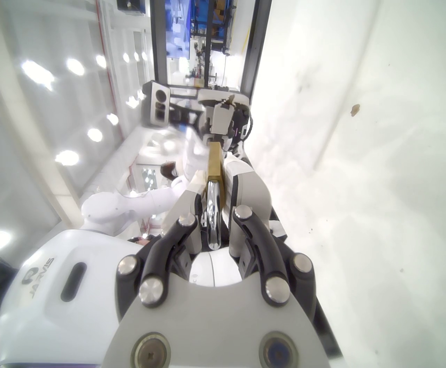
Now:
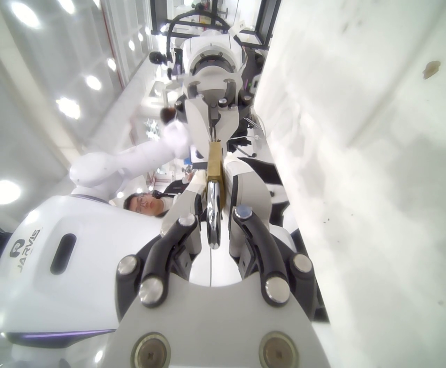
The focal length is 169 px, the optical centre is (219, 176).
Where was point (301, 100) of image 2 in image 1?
[278, 140]
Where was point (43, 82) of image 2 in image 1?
[48, 133]
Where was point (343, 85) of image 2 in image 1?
[303, 127]
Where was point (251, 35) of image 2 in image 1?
[237, 94]
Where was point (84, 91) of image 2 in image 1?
[85, 142]
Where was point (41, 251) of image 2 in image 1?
[54, 278]
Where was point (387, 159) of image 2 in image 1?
[339, 172]
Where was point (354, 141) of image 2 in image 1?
[317, 165]
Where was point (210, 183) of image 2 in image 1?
moved
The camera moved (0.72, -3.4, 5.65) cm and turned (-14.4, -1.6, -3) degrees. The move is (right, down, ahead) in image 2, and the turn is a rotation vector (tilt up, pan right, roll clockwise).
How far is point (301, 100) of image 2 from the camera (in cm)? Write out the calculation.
Match in image 1: (278, 140)
Lens distortion: small
With the camera's turn undone = (278, 140) rotated by (14.4, 1.6, 3) degrees = (292, 95)
Parallax in x = 292 - 301 = -9 px, too small to triangulate
Depth by eye ≈ 29.0 cm
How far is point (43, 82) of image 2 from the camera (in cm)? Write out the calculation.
Match in image 1: (48, 133)
Lens distortion: too large to triangulate
Depth by eye ≈ 266.2 cm
